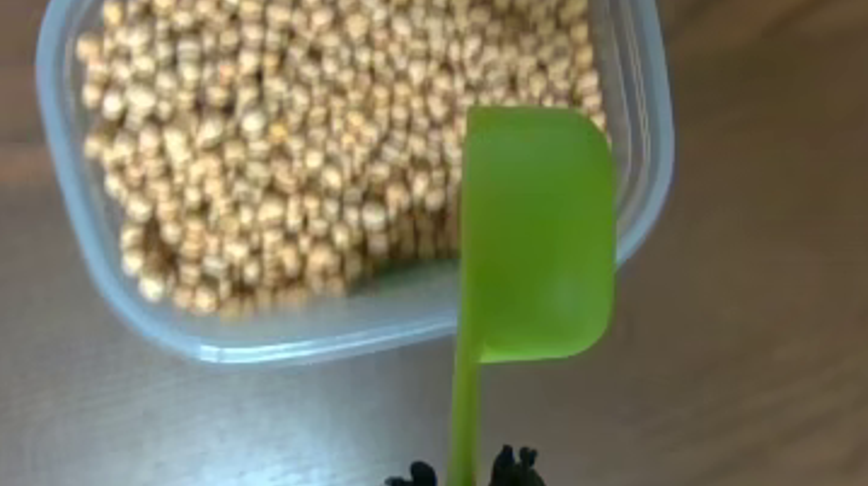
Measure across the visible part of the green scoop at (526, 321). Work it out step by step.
Actual span ≈ 2.1 cm
Endpoints: (460, 318), (607, 325)
Span in the image = √((607 − 460)² + (325 − 318)²) = 147 px
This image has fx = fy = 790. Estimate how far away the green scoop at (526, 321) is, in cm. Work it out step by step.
Depth = focal length × actual span ÷ span in the image = 790 × 2.1 ÷ 147 = 11.3 cm
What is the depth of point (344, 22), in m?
0.221
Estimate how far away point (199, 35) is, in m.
0.208
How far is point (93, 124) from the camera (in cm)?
20.0
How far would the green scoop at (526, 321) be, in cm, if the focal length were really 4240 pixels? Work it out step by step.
Depth = focal length × actual span ÷ span in the image = 4240 × 2.1 ÷ 147 = 60.6 cm
